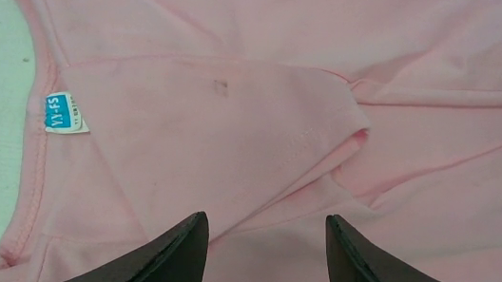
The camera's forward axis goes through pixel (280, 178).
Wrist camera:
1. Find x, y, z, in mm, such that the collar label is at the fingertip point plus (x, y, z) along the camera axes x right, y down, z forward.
-129, -56, 78
